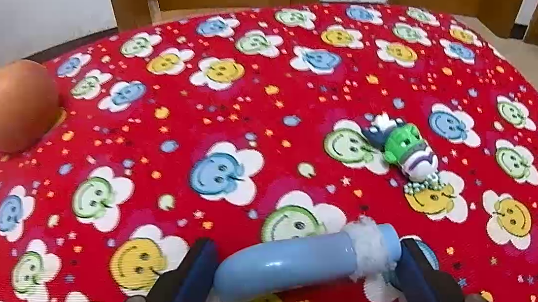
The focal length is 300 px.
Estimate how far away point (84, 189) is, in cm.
13.5
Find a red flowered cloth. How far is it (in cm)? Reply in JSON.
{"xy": [226, 129], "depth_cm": 16.8}
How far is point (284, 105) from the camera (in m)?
0.18
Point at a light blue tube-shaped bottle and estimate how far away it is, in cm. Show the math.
Position in the image: (366, 247)
Endpoints: (300, 237), (310, 284)
Apparent span = √((310 − 300)² + (284 − 237)²) = 48 px
True span ≈ 1.7 cm
Depth = focal length × true span / apparent span = 300 × 1.7 / 48 = 10.6 cm
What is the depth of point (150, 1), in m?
1.43
